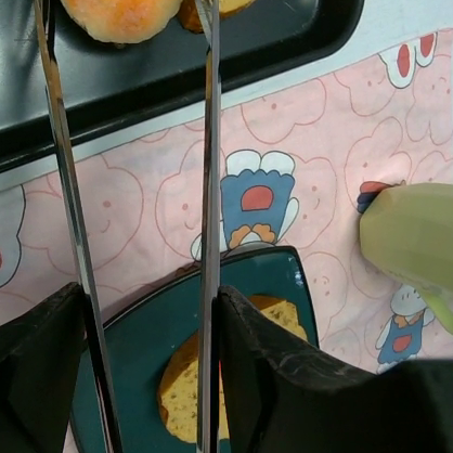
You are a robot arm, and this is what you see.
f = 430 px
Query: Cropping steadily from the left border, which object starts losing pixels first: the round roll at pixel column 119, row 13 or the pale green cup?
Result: the round roll
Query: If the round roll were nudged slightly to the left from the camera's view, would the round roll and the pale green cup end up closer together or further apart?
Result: further apart
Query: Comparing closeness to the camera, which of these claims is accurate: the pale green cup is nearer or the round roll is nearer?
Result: the round roll is nearer
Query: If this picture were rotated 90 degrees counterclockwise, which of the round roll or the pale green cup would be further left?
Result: the round roll
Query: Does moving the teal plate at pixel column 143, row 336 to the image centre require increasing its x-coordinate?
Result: yes
